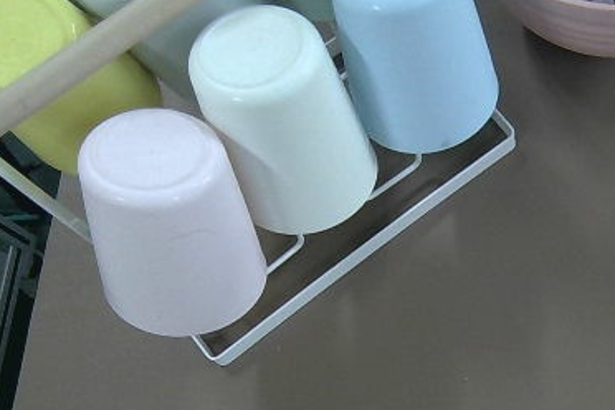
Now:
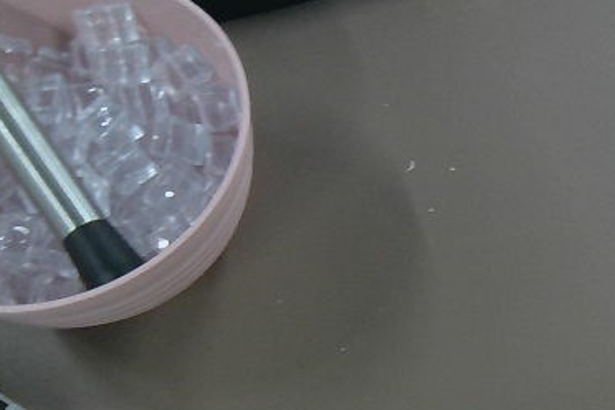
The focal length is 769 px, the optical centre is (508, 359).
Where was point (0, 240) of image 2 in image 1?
out of view
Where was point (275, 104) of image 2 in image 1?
out of view
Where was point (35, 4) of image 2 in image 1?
out of view
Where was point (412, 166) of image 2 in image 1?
out of view
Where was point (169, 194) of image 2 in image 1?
out of view
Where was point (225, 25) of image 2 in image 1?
out of view
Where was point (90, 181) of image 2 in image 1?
out of view
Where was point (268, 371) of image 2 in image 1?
out of view
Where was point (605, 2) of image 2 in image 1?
out of view
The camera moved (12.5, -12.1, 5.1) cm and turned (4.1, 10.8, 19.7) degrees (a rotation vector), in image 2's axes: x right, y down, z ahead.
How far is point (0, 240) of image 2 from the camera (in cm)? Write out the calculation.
In image 1: out of view, so can't triangulate
Depth ~ 40.8 cm
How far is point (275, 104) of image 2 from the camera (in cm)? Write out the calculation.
In image 1: out of view, so can't triangulate
Depth ~ 50.3 cm
